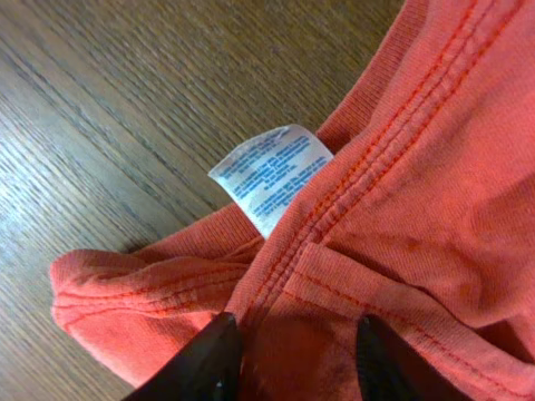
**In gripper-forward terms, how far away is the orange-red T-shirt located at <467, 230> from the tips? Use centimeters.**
0.8 centimeters in the pointing direction.

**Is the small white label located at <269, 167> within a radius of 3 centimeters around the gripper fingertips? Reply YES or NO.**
NO.

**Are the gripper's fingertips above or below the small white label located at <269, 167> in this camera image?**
The gripper's fingertips appear below the small white label located at <269, 167> in the camera image.

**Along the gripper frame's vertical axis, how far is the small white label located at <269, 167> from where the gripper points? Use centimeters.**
It's 3.4 centimeters up in the gripper's frame.

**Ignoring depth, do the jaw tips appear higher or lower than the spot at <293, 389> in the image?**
In the image, the jaw tips appear higher than the spot at <293, 389>.

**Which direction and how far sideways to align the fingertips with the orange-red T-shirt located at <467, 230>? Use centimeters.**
4.3 centimeters to the right or so.

